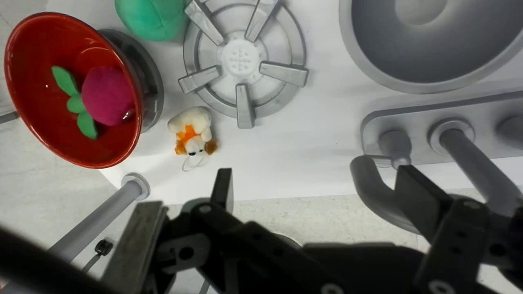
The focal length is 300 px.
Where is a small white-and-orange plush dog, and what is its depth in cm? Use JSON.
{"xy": [192, 131], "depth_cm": 33.8}
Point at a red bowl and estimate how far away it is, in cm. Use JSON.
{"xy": [36, 90], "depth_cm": 33.9}
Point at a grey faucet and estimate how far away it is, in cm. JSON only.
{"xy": [469, 159], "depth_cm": 22.9}
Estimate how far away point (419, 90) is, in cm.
28.4
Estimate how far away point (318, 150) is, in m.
0.338
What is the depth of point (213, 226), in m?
0.103
